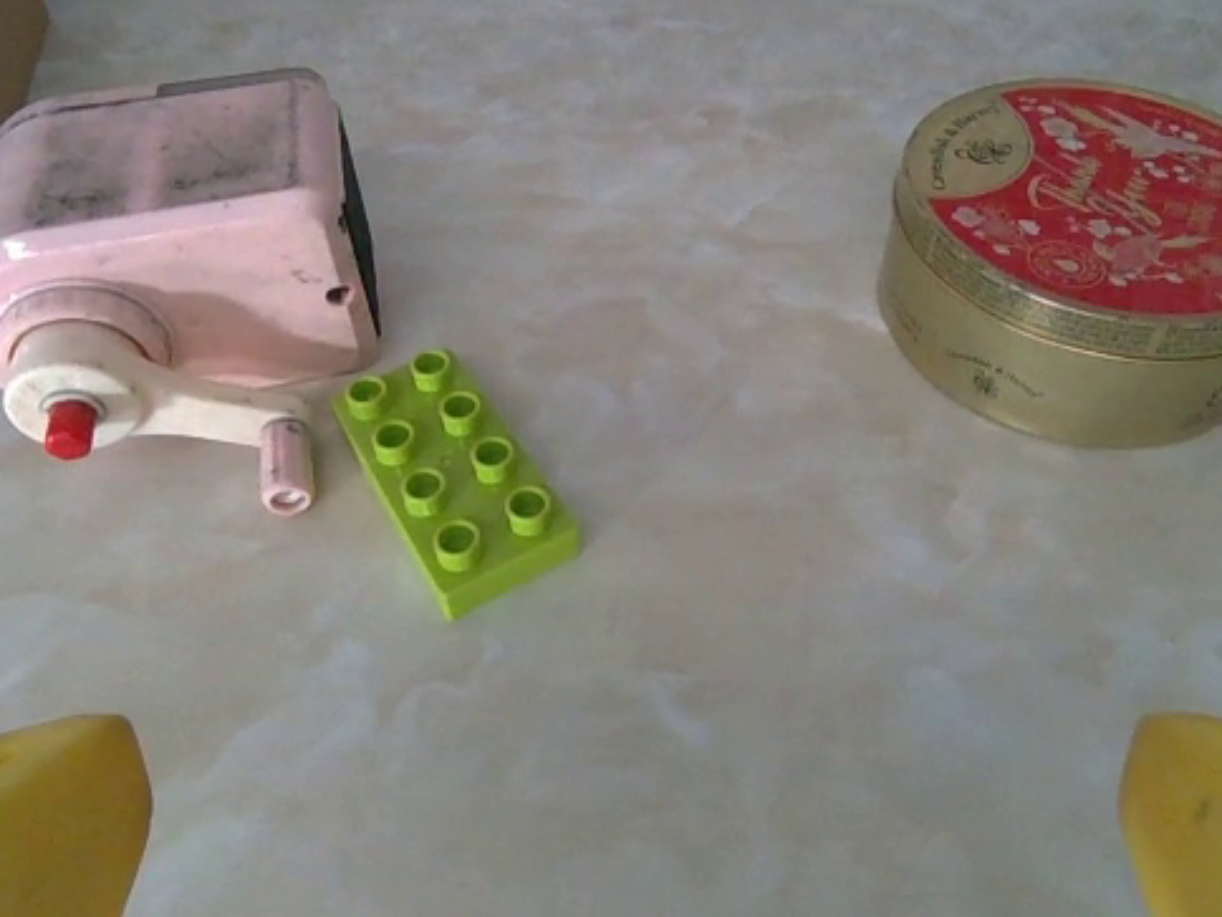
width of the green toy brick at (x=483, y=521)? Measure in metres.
I'd put it at 0.030 m.

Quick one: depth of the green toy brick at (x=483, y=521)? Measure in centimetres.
Roughly 20.5 cm from the viewpoint.

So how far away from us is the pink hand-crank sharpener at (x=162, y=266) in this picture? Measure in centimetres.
20.6 cm or so.

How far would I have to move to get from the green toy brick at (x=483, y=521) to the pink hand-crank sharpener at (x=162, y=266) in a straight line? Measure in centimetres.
8.6 cm or so.

